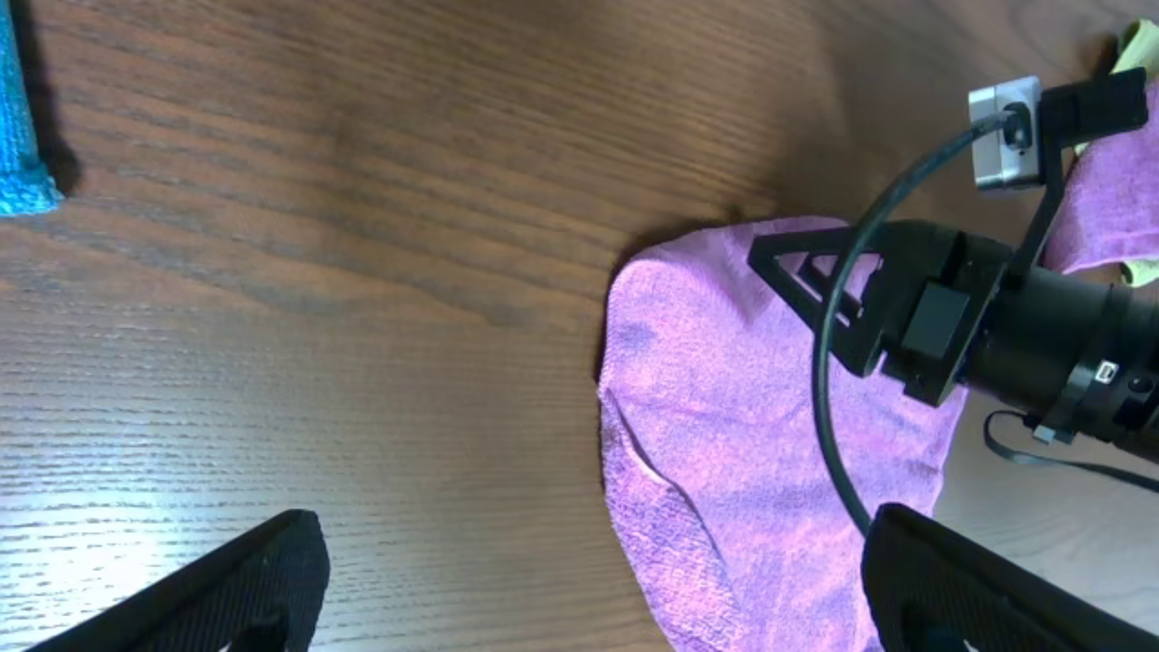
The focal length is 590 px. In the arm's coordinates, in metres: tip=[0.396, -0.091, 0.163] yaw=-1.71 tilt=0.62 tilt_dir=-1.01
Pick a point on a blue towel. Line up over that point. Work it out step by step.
Blue towel: at (29, 196)
Going straight down, the gripper lands at: (385, 378)
Error right in the picture ≈ -0.105 m
Error up in the picture ≈ 0.064 m
Picture right, in the arm's axes = (cos(yaw), sin(yaw)) = (cos(-1.71), sin(-1.71)) = (-0.139, -0.990)
Picture up, in the arm's axes = (-sin(yaw), cos(yaw)) = (0.990, -0.139)
Move = error right × picture right + error up × picture up = -0.105 × (-0.139, -0.990) + 0.064 × (0.990, -0.139) = (0.078, 0.095) m
New position = tip + move = (0.396, -0.091) + (0.078, 0.095) = (0.474, 0.004) m
Distance to move = √(0.078² + 0.095²) = 0.123 m
Lined up before moving (within 0.02 m)? 0.123 ≥ 0.02, so no
